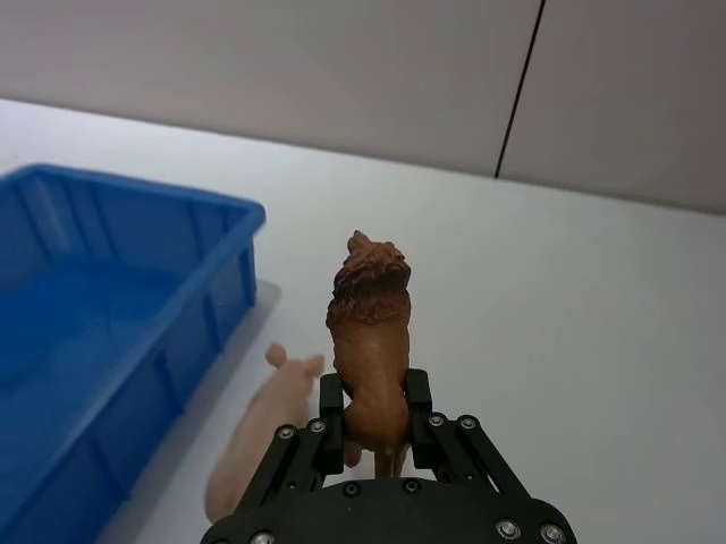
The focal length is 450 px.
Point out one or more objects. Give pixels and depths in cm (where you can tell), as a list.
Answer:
- pig (268, 436)
- box (227, 298): 27.6 cm
- lion (369, 305): 16.3 cm

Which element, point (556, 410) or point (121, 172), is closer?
point (556, 410)

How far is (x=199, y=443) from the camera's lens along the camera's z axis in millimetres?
236

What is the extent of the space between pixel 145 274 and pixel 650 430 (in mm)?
354

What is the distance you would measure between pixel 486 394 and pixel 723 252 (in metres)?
0.32

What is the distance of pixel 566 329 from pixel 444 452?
231 mm

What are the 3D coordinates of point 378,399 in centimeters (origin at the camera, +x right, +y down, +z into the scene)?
(0.6, 4.4, 15.6)

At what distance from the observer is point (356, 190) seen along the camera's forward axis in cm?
47.0

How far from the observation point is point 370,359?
0.16 metres

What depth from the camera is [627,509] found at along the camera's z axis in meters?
0.23

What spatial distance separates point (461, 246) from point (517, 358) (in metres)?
0.13

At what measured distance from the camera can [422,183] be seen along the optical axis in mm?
496

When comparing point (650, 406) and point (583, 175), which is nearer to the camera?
point (650, 406)

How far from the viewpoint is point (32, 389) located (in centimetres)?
25.1

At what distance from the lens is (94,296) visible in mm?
313

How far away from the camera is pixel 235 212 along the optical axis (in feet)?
0.96

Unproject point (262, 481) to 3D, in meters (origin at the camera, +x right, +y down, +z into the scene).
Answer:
(-0.028, 0.059, 0.125)

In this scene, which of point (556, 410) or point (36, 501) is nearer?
point (36, 501)
